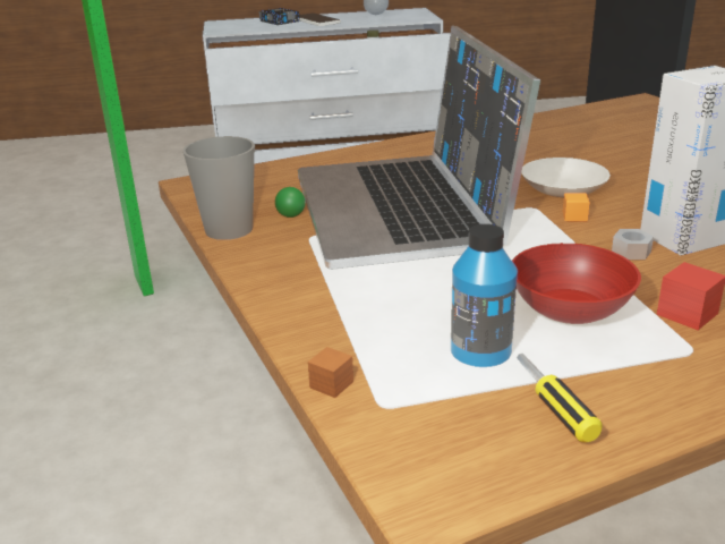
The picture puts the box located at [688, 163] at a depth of 84.2 centimeters.
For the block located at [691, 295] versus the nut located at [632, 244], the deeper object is the nut.
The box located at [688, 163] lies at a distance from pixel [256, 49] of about 121.2 centimeters.
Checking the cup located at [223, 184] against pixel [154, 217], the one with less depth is the cup located at [223, 184].
